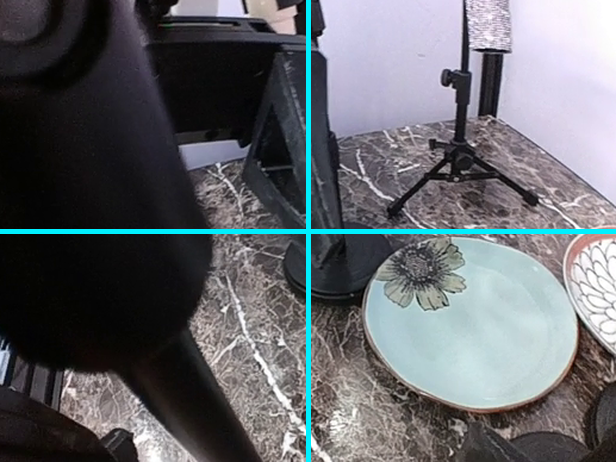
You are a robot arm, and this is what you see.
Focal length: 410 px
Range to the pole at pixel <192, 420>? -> 5.8 cm
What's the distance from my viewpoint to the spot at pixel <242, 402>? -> 30.7 cm
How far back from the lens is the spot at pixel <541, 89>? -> 59.0 cm
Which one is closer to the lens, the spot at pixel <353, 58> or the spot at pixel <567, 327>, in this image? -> the spot at pixel <567, 327>
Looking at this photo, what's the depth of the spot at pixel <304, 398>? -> 30.6 cm
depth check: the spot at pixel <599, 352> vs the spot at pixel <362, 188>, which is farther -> the spot at pixel <362, 188>
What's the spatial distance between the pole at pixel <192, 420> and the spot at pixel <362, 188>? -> 49.0 cm
